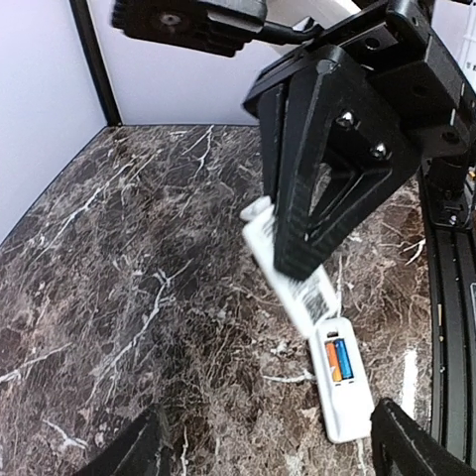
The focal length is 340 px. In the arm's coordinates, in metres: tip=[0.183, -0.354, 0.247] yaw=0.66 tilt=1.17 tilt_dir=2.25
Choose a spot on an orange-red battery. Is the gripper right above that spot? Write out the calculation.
Orange-red battery: pixel (334, 366)
Spot straight below the gripper: (283, 472)
Gap right in the image ≈ 0.054 m
Gap up in the image ≈ 0.101 m
Image right, in the arm's axes = (cos(yaw), sin(yaw)) = (cos(0.66), sin(0.66)) = (0.790, 0.613)
Image up, in the arm's axes = (-sin(yaw), cos(yaw)) = (-0.613, 0.790)
Move = gap right × image right + gap up × image up = 0.054 × (0.790, 0.613) + 0.101 × (-0.613, 0.790) = (-0.019, 0.113) m
Target = tip + move = (0.183, -0.354) + (-0.019, 0.113) = (0.164, -0.241) m
Length of the move = √((-0.019)² + 0.113²) = 0.115 m
Lined up (within 0.02 m)? 0.115 ≥ 0.02, so no
